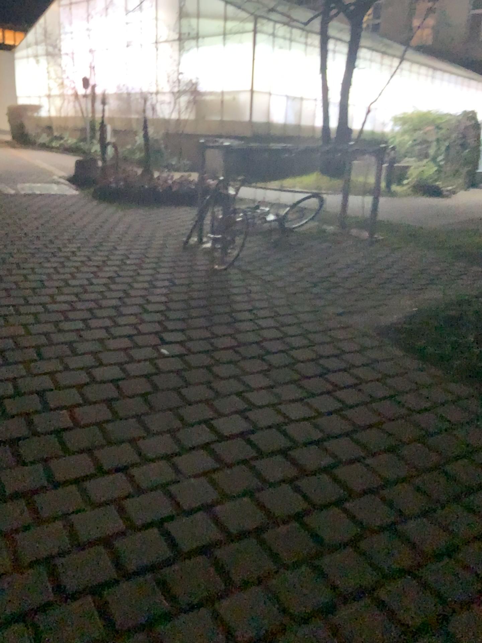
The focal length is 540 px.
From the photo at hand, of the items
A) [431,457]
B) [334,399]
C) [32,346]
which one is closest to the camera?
[431,457]

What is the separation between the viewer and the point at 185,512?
2072mm

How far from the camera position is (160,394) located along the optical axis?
2992mm

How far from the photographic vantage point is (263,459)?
8.04 feet

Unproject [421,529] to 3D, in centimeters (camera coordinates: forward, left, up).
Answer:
(208, -70, -83)

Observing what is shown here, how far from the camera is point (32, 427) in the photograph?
8.39 ft

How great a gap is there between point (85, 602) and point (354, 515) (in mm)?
1050

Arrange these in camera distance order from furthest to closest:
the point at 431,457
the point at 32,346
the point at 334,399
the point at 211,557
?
the point at 32,346 > the point at 334,399 > the point at 431,457 > the point at 211,557

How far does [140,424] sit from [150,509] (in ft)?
2.16

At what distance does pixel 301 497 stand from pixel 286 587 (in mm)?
480

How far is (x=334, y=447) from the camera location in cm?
258

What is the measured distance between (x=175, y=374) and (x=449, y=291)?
2776mm

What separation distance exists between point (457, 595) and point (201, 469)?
3.56 feet

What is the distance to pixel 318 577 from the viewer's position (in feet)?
5.95

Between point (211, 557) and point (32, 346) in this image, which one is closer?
point (211, 557)

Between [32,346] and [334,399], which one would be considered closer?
[334,399]

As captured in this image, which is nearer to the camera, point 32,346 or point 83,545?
point 83,545

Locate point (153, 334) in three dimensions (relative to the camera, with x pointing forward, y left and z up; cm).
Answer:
(377, 61, -14)

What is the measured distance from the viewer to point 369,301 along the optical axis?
15.3 ft

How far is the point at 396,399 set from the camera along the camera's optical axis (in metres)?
3.08

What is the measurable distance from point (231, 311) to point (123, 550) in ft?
8.66

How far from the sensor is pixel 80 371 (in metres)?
3.13

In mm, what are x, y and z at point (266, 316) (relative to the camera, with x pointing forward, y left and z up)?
(4285, -208, -16)
